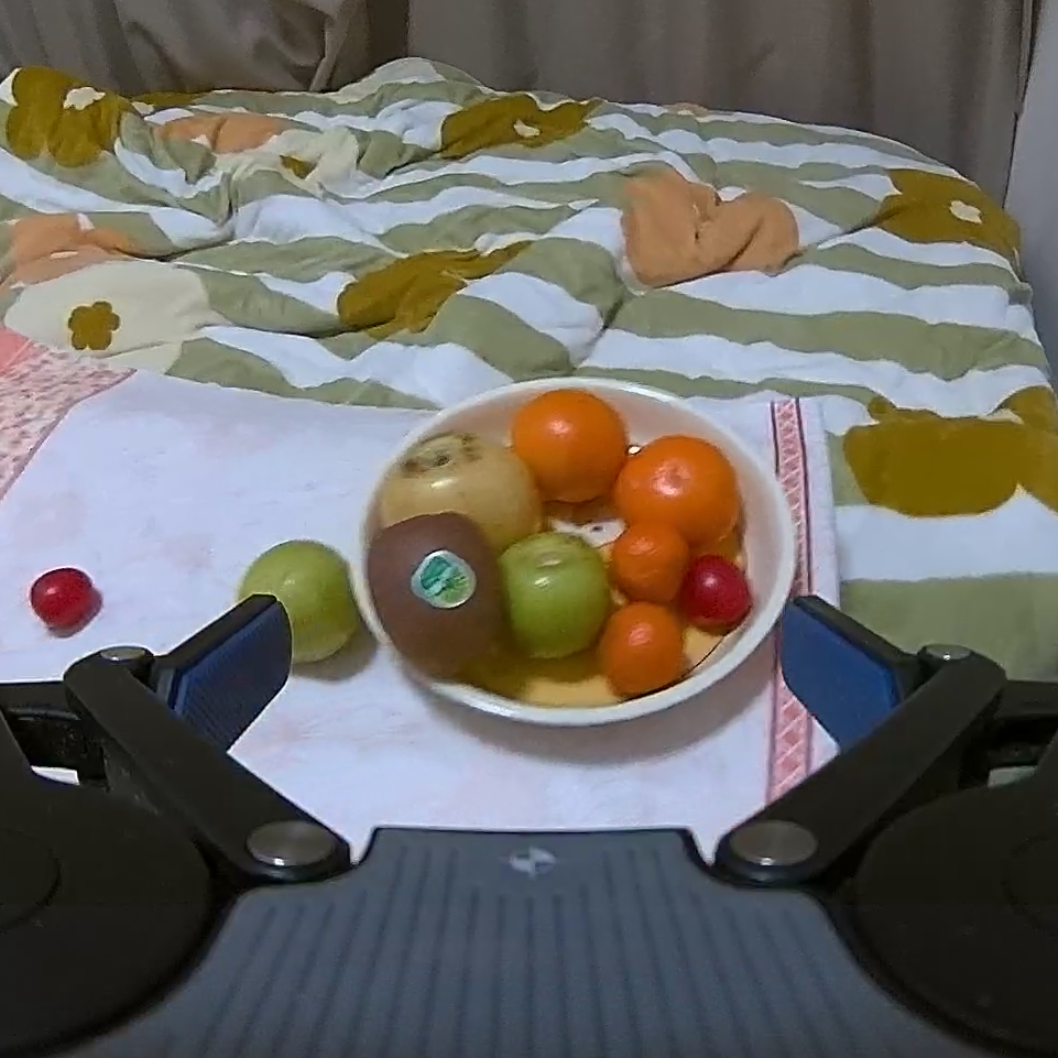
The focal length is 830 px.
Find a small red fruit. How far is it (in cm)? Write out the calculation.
Pixel: (716, 590)
Edges: (705, 630), (728, 561)
Apparent size = √((728 - 705)² + (630 - 561)²) = 73 px
Actual size ≈ 3.1 cm
Depth = focal length · actual size / apparent size = 830 · 3.1 / 73 = 35.2 cm
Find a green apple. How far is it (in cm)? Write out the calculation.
Pixel: (557, 586)
Edges: (546, 533), (567, 655)
Apparent size = √((567 - 546)² + (655 - 533)²) = 124 px
Actual size ≈ 5.1 cm
Depth = focal length · actual size / apparent size = 830 · 5.1 / 124 = 34.1 cm
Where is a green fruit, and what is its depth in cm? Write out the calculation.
Pixel: (306, 576)
Edges: (268, 550), (346, 643)
Apparent size = √((346 - 268)² + (643 - 550)²) = 121 px
Actual size ≈ 5.3 cm
Depth = focal length · actual size / apparent size = 830 · 5.3 / 121 = 36.4 cm
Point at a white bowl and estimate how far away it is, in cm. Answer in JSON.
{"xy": [649, 412], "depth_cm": 42.9}
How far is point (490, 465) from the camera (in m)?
0.353
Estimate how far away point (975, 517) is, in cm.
50.6
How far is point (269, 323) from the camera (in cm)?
87.2
